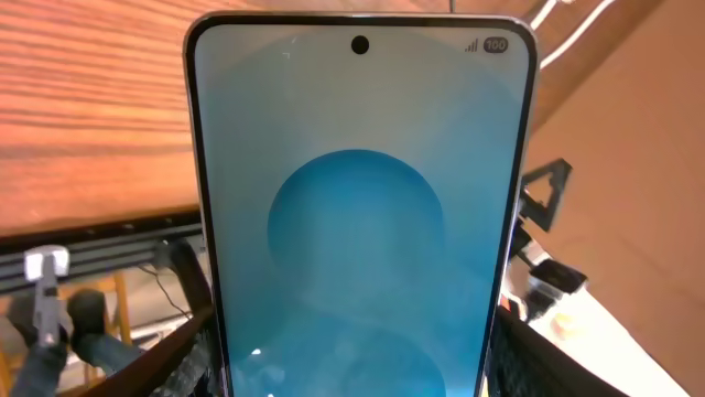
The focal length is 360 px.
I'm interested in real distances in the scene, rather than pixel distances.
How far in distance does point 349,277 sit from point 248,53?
5.4 cm

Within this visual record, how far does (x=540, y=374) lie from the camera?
0.07 m

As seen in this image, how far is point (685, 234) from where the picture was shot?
0.66 metres

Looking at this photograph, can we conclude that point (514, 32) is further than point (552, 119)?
No

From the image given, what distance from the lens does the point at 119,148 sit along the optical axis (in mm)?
277

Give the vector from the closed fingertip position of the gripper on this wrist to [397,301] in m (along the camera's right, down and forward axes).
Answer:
(0.012, -0.008, -0.007)

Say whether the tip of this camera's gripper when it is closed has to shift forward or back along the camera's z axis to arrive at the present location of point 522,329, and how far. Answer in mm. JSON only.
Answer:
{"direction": "back", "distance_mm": 17}

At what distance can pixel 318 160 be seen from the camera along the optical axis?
0.254ft

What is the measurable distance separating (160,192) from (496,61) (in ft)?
1.11

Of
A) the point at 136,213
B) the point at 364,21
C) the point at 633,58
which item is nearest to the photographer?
the point at 364,21

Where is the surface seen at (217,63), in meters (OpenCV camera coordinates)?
(-0.027, -0.027, 0.071)

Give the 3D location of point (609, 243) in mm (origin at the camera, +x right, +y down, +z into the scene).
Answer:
(544, 93, 751)

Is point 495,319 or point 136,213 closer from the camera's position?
point 495,319

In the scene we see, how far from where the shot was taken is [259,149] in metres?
0.08

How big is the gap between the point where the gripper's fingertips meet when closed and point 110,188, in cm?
29.3

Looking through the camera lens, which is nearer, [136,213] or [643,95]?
[136,213]

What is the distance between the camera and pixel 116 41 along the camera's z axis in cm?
21.9

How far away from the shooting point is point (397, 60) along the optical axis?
2.77 inches

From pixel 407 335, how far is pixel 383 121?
5.5 cm

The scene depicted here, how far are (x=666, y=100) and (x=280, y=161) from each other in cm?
85.2

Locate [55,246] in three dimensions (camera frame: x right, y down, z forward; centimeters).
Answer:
(-25.7, 4.0, 30.5)

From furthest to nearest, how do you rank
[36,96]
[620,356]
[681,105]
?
1. [620,356]
2. [681,105]
3. [36,96]

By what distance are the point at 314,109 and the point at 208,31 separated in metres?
0.03

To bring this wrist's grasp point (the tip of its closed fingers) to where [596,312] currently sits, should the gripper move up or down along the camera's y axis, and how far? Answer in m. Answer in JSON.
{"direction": "down", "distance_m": 0.217}

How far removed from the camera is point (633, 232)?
72.0 cm

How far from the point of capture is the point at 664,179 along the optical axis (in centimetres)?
67.3

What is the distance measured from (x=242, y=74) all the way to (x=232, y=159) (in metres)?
0.02
